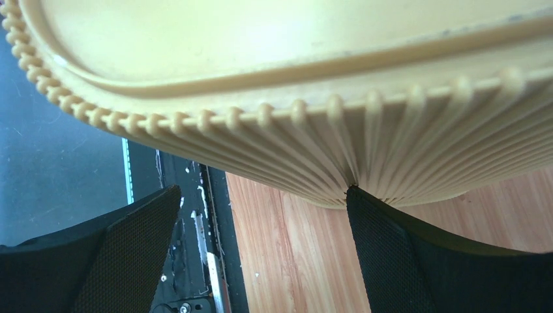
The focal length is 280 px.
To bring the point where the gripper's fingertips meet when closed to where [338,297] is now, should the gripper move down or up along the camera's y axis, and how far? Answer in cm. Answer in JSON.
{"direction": "down", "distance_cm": 14.0}

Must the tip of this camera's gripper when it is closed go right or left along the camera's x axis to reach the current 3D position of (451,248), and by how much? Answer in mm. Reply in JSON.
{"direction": "right", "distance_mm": 49}

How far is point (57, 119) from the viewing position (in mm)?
488

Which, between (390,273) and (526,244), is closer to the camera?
(390,273)

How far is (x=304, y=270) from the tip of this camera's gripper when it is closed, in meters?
0.216

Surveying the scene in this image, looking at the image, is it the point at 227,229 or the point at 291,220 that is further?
the point at 227,229

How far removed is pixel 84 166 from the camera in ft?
1.485

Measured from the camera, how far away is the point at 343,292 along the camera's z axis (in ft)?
1.018

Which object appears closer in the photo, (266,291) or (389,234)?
(389,234)

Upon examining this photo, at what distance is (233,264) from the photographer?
360mm

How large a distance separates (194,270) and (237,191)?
0.120m

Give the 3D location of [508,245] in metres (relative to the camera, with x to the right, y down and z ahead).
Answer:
(0.229, 0.089, 0.271)

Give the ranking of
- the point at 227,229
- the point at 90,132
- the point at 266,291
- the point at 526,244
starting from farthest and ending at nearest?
the point at 90,132, the point at 227,229, the point at 266,291, the point at 526,244

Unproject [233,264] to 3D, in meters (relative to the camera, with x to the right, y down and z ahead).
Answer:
(-0.052, 0.141, 0.360)

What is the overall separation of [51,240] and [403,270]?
101 mm

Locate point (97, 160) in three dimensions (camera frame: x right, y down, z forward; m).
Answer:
(-0.282, 0.009, 0.445)

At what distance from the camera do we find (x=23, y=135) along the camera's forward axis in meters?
0.509

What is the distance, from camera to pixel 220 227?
372 millimetres

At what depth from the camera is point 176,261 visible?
37.6cm

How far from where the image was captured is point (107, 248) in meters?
0.085

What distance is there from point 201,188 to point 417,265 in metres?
0.337

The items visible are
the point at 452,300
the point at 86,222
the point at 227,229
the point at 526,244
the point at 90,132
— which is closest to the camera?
the point at 452,300

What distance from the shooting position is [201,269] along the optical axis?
368 millimetres

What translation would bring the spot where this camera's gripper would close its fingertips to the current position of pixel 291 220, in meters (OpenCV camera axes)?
(0.028, 0.059, 0.191)

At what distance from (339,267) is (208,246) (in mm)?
169

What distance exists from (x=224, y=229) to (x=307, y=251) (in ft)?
0.371

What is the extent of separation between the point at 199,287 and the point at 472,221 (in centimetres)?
32.8
